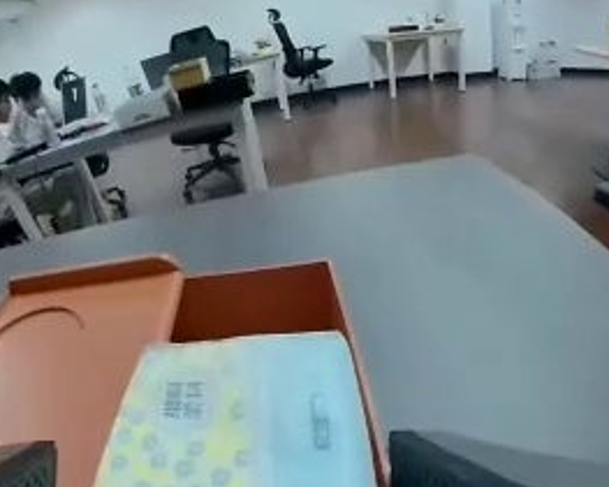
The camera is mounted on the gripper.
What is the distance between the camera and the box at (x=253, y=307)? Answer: 21.9 cm
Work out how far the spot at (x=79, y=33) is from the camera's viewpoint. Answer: 352.1 cm
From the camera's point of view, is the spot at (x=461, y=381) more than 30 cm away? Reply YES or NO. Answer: NO
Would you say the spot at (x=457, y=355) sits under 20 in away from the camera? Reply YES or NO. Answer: YES
